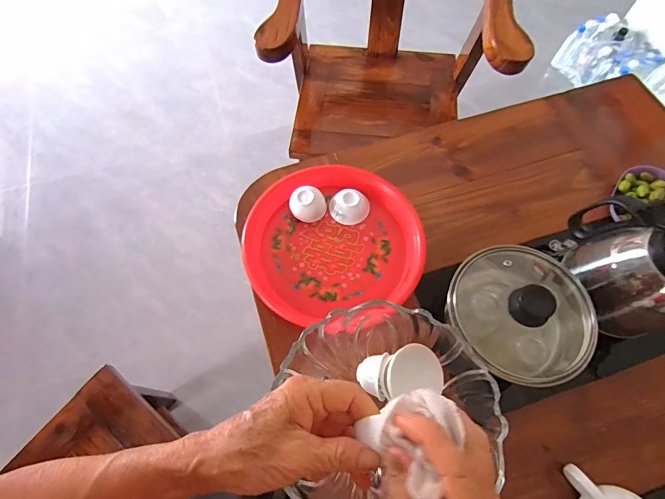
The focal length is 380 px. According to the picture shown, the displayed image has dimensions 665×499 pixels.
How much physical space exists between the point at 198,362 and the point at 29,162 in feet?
3.785

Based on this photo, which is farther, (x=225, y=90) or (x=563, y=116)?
(x=225, y=90)

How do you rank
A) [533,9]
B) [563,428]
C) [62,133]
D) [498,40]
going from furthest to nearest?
[533,9], [62,133], [498,40], [563,428]

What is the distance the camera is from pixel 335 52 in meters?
1.246

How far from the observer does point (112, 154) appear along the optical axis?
1528 millimetres

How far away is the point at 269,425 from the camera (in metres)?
0.241

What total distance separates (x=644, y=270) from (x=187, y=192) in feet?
4.592

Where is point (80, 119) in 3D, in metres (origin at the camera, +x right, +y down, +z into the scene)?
(-1.077, -0.553, 1.581)

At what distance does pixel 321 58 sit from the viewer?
122.3 cm

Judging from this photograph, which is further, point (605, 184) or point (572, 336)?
point (605, 184)

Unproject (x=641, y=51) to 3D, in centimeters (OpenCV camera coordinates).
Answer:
(119.9, -77.2, 155.8)

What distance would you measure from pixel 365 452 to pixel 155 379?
3.569 ft

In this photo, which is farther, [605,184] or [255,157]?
[255,157]

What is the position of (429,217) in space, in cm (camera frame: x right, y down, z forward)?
(14.9, -4.9, 60.2)

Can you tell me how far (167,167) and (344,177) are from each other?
1154mm

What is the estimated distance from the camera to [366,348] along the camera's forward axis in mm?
473

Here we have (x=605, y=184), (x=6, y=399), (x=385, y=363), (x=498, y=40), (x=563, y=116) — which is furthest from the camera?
(x=6, y=399)

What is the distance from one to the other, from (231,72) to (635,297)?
1740mm

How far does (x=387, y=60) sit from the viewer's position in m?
1.223

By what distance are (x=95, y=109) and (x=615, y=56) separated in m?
2.115

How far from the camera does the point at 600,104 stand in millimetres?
696

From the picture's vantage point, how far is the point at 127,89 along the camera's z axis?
1620 mm

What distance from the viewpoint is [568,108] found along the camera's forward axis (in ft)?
2.294
